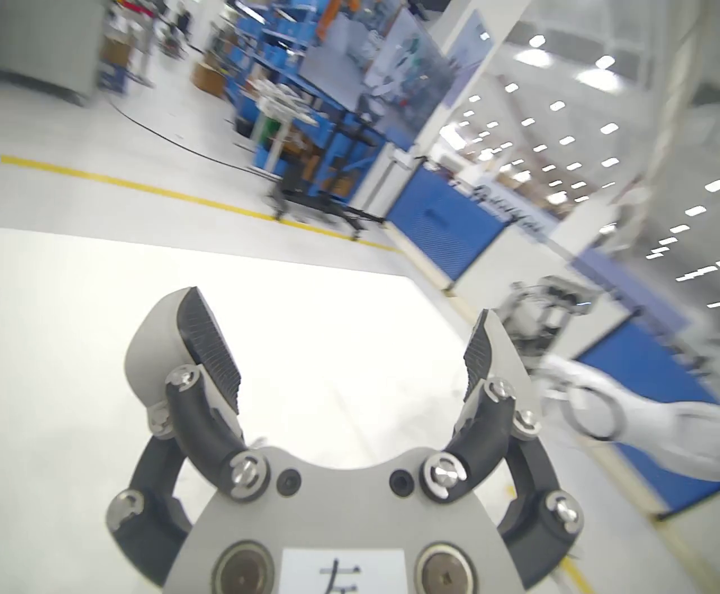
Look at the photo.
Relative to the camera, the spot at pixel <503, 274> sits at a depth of 2.84m.
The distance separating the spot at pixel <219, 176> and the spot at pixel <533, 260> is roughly 3.14m.
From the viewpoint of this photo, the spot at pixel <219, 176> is 2.41m away.
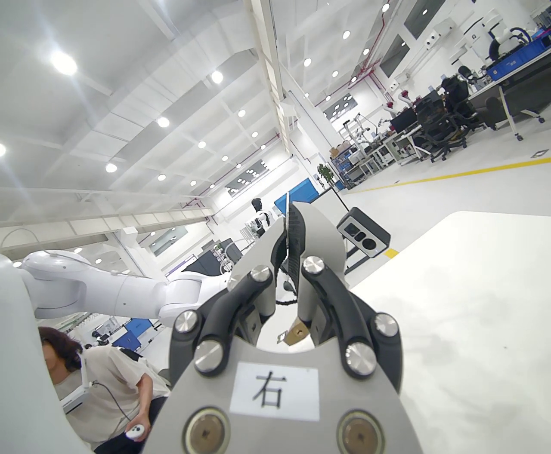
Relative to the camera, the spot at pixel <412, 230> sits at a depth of 2.19m.
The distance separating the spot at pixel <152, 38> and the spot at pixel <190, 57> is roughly 0.54m.
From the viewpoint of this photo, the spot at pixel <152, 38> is 2.54m away.
